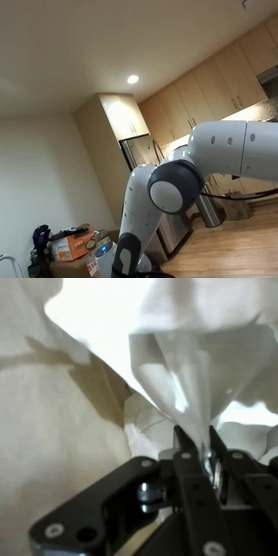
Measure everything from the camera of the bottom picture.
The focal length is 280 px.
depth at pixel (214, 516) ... 8.2 centimeters
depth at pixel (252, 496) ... 9.6 centimeters
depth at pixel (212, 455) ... 14.9 centimeters
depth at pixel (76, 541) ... 8.4 centimeters
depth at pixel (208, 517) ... 8.1 centimeters
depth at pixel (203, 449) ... 13.8 centimeters
